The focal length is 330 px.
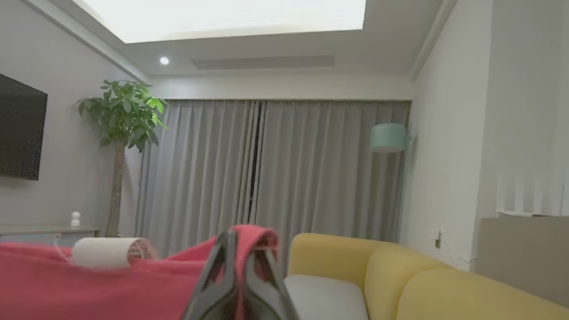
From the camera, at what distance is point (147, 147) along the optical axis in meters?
3.981

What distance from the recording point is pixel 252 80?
12.783 feet

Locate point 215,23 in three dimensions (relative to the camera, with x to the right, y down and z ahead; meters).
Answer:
(-0.645, -1.241, 3.200)

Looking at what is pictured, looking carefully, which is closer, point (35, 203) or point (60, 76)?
point (35, 203)

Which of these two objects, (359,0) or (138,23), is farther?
(138,23)

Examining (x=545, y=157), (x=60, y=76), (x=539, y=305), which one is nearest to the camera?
(x=539, y=305)

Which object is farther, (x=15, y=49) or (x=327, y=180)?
(x=327, y=180)

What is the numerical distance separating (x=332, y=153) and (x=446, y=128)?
1.506 meters

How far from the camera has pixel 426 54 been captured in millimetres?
3071

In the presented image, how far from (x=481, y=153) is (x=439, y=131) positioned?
821 millimetres

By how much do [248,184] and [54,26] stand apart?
2.303 metres

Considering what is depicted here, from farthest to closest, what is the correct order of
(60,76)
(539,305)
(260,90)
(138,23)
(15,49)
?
(260,90) > (138,23) > (60,76) > (15,49) > (539,305)

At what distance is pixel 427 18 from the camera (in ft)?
9.062

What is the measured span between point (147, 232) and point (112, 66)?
1.854 meters

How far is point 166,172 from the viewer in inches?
153.46

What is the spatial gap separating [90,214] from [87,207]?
0.270ft

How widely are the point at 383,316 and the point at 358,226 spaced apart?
2.033m

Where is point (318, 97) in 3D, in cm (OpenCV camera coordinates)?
(34.0, -64.7, 374.5)

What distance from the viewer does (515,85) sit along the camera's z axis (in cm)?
162.0

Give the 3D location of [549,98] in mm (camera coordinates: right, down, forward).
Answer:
(1115, -250, 1586)

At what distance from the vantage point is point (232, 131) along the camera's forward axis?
3866 millimetres

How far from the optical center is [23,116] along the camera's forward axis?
2309 mm

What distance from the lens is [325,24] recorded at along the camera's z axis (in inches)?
117.65
